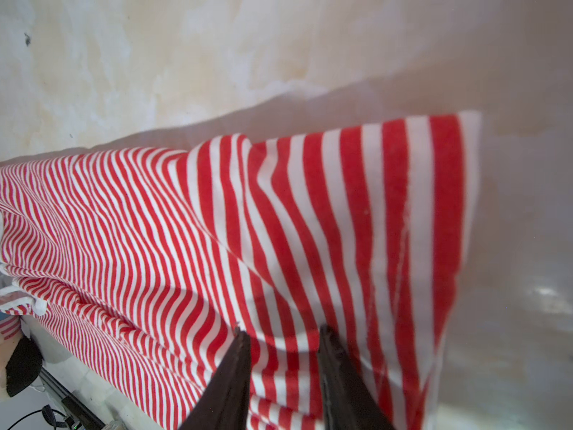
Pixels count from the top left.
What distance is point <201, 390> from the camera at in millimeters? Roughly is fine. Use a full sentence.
Relative to the camera, point <201, 390> sits at a depth of 147 mm.

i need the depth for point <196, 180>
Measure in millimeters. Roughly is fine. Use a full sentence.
Point <196, 180> has a depth from the camera of 94 mm.

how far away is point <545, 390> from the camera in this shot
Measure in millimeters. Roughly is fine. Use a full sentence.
Measured from the camera, point <545, 390> is 68 mm away.

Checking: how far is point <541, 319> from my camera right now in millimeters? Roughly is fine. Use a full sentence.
In this image, the depth of point <541, 319> is roughly 63 mm.

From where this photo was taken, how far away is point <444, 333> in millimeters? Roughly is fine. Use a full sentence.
The distance between the lens and point <444, 333> is 75 mm.

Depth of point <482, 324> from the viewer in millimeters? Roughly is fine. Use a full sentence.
From the viewpoint of this photo, point <482, 324> is 70 mm away.

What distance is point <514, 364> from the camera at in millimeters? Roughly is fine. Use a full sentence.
Measured from the camera, point <514, 364> is 69 mm away.

